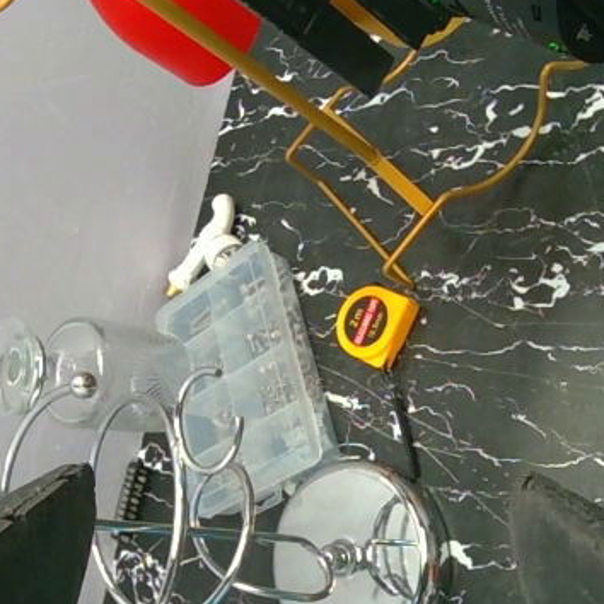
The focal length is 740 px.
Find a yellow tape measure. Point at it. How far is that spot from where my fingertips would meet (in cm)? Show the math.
Where the fingertips would meet: at (298, 484), depth ≈ 14.9 cm
Yellow tape measure: at (376, 316), depth ≈ 55.7 cm
Forward = object depth - fingertip depth = 55.7 - 14.9 = 40.8 cm
Right of the fingertips ≈ 5.2 cm
Down from the fingertips ≈ -7.8 cm
Distance = √(forward² + right² + down²) = √(40.8² + 5.2² + (-7.8)²) = 41.9 cm
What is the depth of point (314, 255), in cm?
63.2
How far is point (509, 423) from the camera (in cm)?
49.6
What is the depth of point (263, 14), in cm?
29.2
